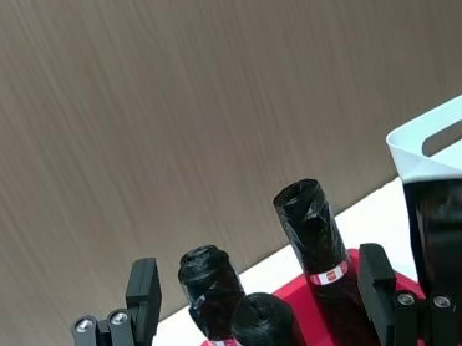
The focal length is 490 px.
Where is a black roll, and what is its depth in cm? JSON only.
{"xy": [301, 203], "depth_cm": 39.8}
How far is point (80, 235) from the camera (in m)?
0.520
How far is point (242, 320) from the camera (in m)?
0.284
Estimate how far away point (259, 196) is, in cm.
61.3
